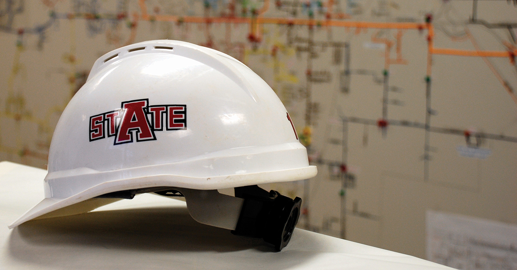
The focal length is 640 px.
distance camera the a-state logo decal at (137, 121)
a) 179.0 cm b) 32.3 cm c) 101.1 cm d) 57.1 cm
d)

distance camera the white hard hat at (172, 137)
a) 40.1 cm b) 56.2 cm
b)

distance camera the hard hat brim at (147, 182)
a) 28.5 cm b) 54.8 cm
b)

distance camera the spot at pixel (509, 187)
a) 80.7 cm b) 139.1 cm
a)

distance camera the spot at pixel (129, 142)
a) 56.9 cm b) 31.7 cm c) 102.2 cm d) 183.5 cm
a)

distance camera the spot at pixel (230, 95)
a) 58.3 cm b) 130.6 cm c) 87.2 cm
a)

